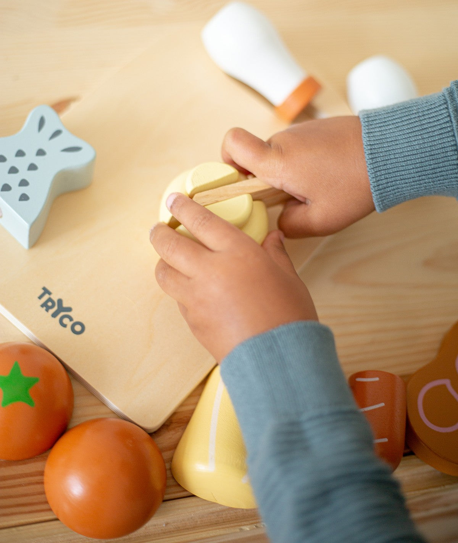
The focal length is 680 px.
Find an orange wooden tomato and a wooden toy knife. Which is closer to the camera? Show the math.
Orange wooden tomato: pixel (104, 478), depth ~ 29.9 cm
Wooden toy knife: pixel (244, 189), depth ~ 35.6 cm
Comparison: 29.9 < 35.6
Answer: orange wooden tomato
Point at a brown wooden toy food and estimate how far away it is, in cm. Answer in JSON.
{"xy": [382, 411], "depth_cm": 34.1}
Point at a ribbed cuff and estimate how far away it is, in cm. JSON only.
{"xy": [285, 377], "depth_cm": 28.9}
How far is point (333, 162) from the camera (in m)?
0.363
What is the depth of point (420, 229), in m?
0.408
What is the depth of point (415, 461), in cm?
35.8
